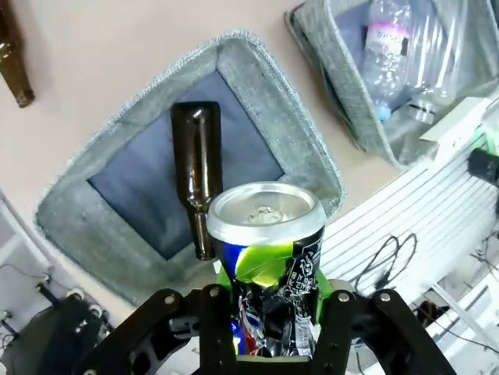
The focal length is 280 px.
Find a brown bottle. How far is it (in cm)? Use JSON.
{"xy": [196, 119], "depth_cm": 28.1}
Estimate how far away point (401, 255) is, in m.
0.64
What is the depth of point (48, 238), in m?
0.24
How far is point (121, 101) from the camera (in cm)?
31.3
